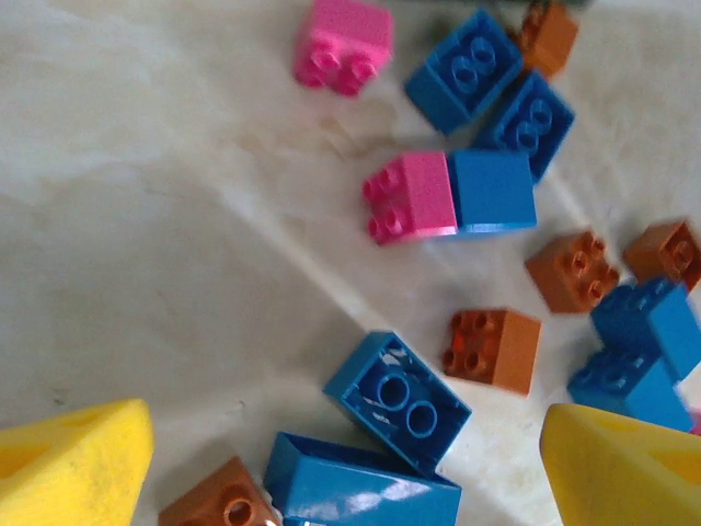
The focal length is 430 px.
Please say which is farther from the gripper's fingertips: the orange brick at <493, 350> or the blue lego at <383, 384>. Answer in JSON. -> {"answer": "orange brick"}
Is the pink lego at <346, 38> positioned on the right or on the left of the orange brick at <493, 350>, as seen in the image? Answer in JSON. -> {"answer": "left"}
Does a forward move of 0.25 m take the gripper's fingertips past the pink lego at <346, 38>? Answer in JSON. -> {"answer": true}
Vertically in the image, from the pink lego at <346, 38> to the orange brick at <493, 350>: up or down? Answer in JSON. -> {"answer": "down"}
